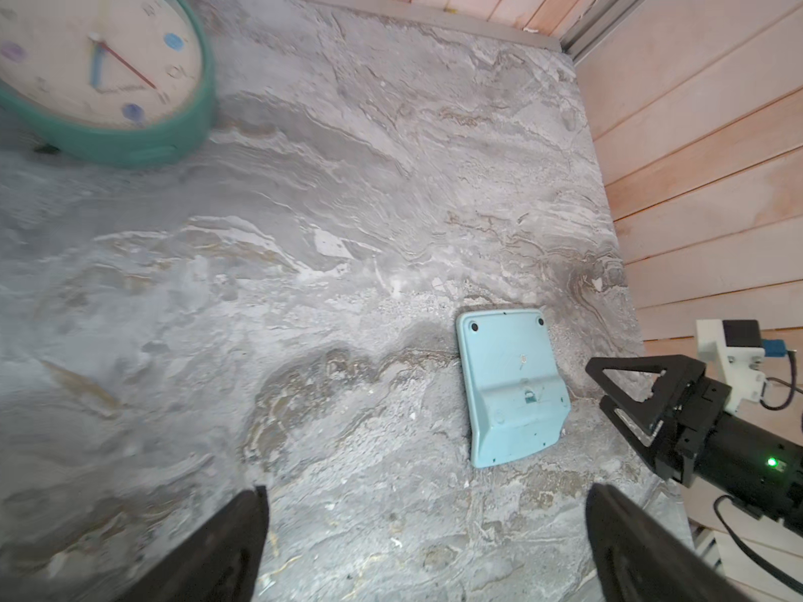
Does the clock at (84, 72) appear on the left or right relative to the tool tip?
Left
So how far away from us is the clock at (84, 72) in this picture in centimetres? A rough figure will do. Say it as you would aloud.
Twenty centimetres
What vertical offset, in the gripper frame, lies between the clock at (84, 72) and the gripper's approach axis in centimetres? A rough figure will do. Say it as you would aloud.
Twelve centimetres up
